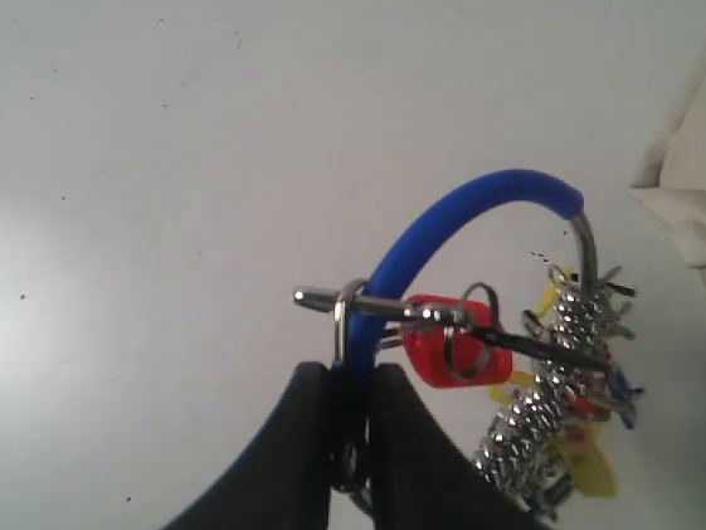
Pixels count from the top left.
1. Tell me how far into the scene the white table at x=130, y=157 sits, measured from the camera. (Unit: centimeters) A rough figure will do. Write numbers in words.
Forty-four centimetres
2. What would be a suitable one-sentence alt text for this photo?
A dark gripper reaches a curved blue tube attached to a jumble of shiny metal rings and colourful pieces on a white surface.
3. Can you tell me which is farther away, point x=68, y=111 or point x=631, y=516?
Point x=68, y=111
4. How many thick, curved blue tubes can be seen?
Just one
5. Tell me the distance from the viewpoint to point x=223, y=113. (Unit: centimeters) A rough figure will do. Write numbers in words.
Forty-one centimetres
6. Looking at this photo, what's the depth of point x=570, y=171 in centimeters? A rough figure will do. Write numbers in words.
Thirty-one centimetres
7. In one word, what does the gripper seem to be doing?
Grasping
